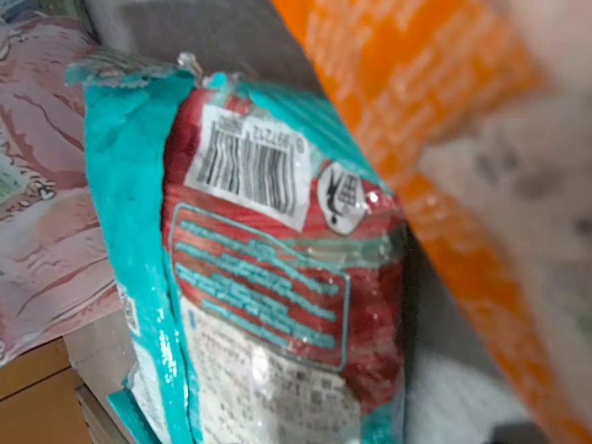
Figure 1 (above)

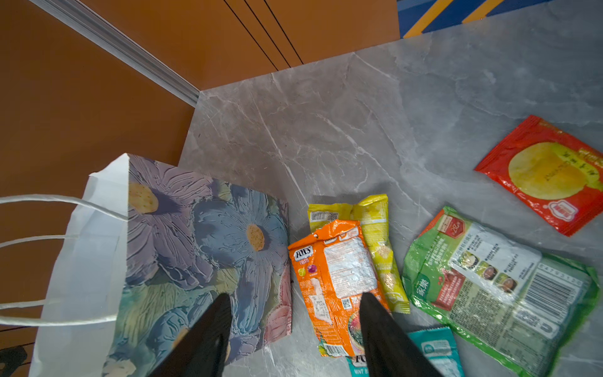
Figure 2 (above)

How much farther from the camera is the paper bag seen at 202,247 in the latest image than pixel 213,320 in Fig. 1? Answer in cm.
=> 10.8 cm
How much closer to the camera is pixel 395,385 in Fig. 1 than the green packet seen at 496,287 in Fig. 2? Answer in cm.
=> 14.2 cm
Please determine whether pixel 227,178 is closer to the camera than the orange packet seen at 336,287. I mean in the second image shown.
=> no
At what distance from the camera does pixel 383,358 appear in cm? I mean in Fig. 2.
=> 7.4 cm
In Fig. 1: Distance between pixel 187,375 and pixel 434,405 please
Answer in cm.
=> 6.6 cm
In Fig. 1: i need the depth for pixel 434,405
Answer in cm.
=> 10.1 cm
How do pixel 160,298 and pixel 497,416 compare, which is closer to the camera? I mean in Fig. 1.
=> pixel 497,416
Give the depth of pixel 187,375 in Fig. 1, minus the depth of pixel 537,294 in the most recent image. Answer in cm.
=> -8.6 cm
